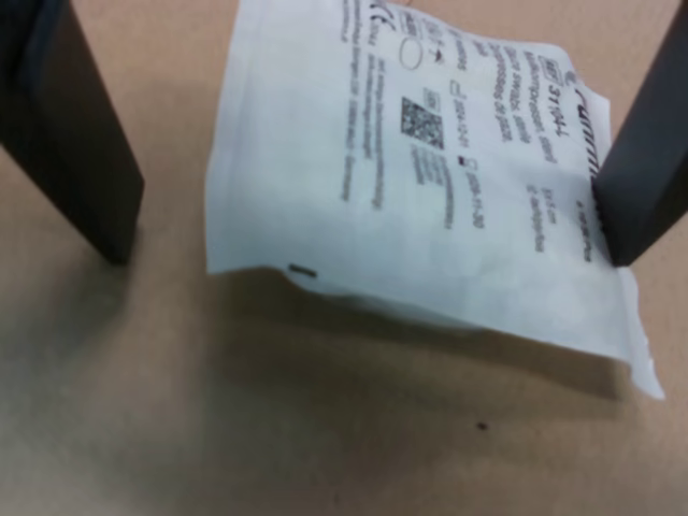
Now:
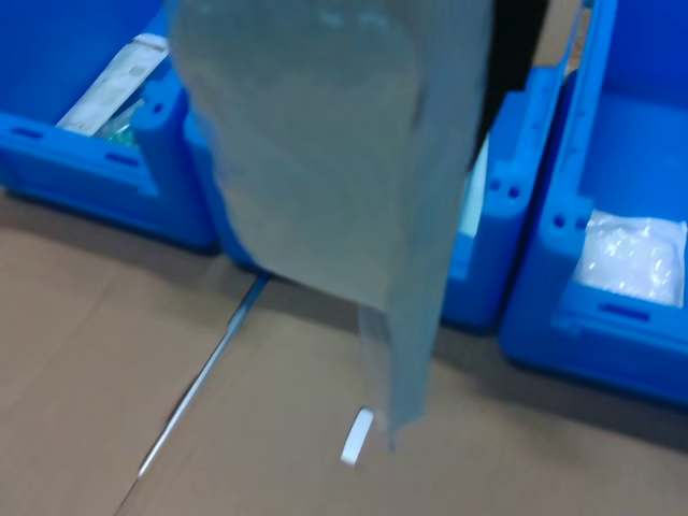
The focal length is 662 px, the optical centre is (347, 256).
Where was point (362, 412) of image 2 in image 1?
out of view
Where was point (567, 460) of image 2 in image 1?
out of view
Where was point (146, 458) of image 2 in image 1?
out of view
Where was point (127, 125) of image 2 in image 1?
out of view
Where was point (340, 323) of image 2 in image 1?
out of view
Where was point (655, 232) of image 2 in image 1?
out of view
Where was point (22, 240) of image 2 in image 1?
out of view
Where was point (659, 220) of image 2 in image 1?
out of view
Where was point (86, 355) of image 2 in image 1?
out of view
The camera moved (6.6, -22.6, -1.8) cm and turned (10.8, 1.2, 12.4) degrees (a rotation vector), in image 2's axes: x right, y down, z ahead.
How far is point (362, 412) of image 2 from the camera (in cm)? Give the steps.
Same point in image 1: out of view, so can't triangulate
Estimated depth ≈ 31.4 cm
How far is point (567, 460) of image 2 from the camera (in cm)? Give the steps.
Same point in image 1: out of view, so can't triangulate
Estimated depth ≈ 30.0 cm
